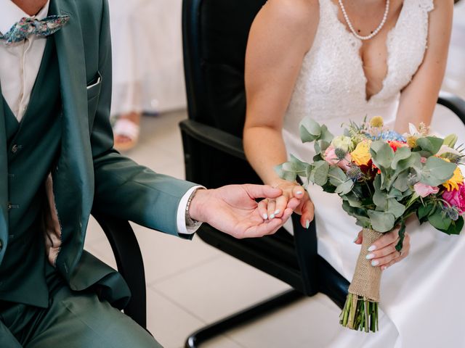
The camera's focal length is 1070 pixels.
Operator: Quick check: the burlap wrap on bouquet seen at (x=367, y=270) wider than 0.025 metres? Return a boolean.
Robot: true
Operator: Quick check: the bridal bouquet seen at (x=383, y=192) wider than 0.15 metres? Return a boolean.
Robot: true
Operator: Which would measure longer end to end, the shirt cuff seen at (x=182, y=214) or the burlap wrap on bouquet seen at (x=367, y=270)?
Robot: the burlap wrap on bouquet
